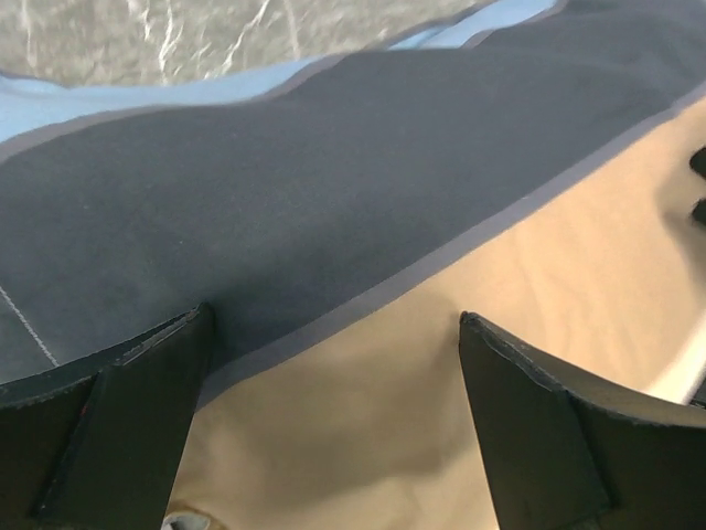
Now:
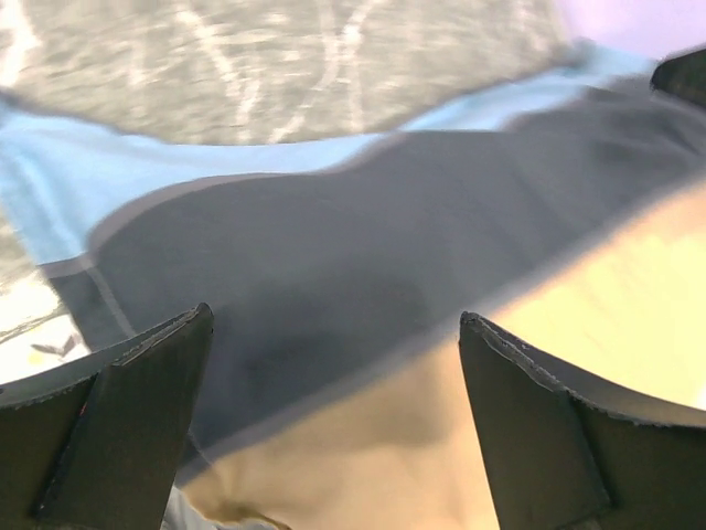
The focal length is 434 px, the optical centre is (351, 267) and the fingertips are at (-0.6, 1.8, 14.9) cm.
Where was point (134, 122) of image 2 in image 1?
[27, 71]
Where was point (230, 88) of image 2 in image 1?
[141, 29]
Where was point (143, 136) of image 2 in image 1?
[35, 80]
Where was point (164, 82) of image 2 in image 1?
[60, 25]
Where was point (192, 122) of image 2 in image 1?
[99, 69]
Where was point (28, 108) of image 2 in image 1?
out of view
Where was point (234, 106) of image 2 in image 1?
[149, 50]
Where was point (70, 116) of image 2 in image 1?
out of view
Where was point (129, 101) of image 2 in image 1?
[19, 48]
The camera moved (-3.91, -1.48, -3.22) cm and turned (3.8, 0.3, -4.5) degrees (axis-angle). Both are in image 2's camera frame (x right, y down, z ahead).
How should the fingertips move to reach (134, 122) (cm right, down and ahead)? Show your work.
Same point in image 1: (27, 71)
Lens distortion: small
Corrected for the turn = (27, 71) rotated by (-3.8, -0.3, 4.5) degrees = (48, 80)
Parallax in x = 48 - 134 = -86 px
Pixels from centre = 48 - 351 = -303 px
Depth = (focal length · move right - pixels from centre · move ahead) / parallax = (434 · (-3.91) - (-303) · (-3.22)) / (-86) = (-1696.94 - 975.66) / (-86) = -2672.6 / (-86) = 31.1 cm
Right of the camera ≈ -15.7 cm
Down from the camera ≈ -10.6 cm
From the fingertips = (right, down, depth) - fingertips = (-15.7, -10.6, 31.1) - (-0.6, 1.8, 14.9) = (-15.1, -12.4, 16.2) cm
Between the fingers? no
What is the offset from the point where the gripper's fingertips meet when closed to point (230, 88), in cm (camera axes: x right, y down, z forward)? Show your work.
Same point in image 1: (141, 29)
Lens distortion: small
Corrected for the turn = (141, 29) rotated by (-3.8, -0.3, 4.5) degrees = (163, 50)
Parallax in x = 163 - 230 = -67 px
Pixels from centre = 163 - 351 = -188 px
Depth = (focal length · move right - pixels from centre · move ahead) / parallax = (434 · (-3.91) - (-188) · (-3.22)) / (-67) = (-1696.94 - 605.36) / (-67) = -2302.3 / (-67) = 34.4 cm
Right of the camera ≈ -9.7 cm
Down from the camera ≈ -14.3 cm
From the fingertips = (right, down, depth) - fingertips = (-9.7, -14.3, 34.4) - (-0.6, 1.8, 14.9) = (-9.1, -16.1, 19.5) cm
Between the fingers? no
